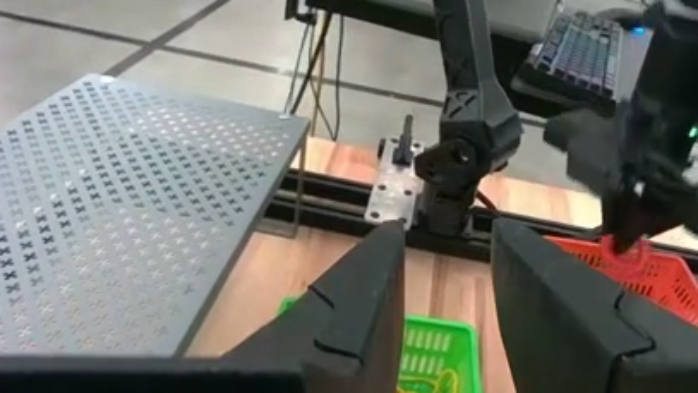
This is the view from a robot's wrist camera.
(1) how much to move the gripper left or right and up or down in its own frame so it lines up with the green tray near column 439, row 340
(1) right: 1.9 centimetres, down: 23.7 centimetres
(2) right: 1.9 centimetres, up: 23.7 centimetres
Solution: (1)
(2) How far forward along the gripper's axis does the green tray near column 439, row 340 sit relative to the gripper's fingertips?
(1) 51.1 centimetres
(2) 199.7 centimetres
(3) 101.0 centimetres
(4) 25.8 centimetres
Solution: (4)
